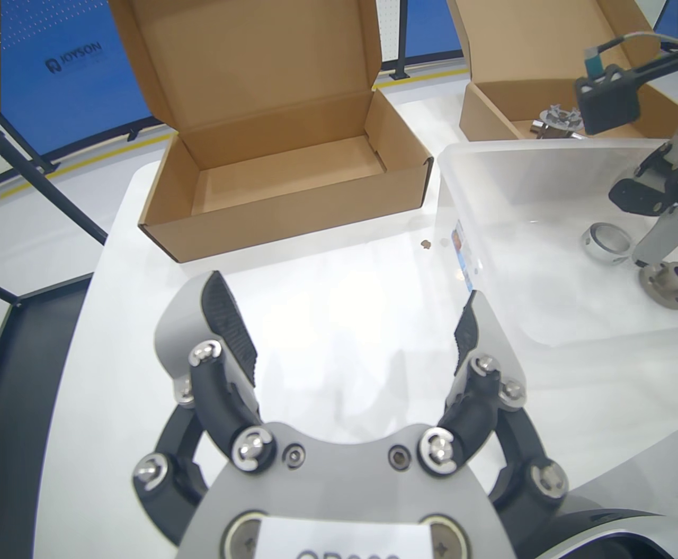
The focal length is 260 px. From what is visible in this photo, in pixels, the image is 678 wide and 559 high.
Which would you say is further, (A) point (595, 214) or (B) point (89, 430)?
(A) point (595, 214)

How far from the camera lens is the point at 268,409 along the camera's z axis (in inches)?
8.32

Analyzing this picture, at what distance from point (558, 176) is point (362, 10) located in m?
0.320

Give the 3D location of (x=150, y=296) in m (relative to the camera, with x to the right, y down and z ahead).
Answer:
(-0.214, 0.018, 0.286)

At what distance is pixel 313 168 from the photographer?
0.381 metres

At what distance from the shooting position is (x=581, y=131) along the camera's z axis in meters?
0.367

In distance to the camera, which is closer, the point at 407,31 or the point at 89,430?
the point at 89,430

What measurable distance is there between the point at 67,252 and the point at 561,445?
76.41 inches

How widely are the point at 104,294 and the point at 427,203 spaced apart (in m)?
0.419

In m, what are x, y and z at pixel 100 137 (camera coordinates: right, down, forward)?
(-1.781, -1.090, 1.788)

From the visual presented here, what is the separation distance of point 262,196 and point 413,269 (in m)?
0.232

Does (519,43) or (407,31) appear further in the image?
(407,31)

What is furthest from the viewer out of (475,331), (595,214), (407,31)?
(407,31)

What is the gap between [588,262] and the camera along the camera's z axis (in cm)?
25.6

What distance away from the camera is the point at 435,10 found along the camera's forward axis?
1.618 m

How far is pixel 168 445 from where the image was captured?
0.072m

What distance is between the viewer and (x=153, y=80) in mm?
311

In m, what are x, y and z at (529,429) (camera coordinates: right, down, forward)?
(0.061, 0.046, 0.075)

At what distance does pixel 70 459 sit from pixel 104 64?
2348 millimetres

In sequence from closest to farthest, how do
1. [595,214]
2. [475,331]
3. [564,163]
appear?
[475,331]
[564,163]
[595,214]

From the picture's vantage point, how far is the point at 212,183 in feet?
1.262

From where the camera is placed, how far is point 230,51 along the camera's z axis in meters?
0.316

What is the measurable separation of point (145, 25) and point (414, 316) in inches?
18.82
